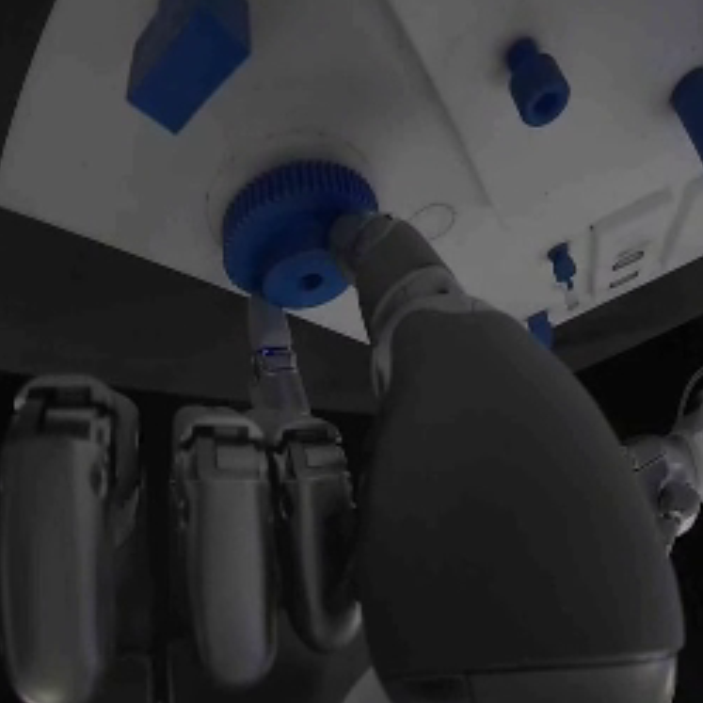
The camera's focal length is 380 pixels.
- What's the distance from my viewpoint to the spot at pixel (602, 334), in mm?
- 445 millimeters
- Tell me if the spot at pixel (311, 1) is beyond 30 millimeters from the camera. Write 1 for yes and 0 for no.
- 1
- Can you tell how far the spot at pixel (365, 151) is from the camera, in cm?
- 11.7 centimeters
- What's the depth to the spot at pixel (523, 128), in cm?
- 10.0 centimeters
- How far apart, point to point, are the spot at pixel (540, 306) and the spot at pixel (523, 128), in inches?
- 8.5 inches
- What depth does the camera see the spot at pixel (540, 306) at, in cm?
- 28.7 centimeters
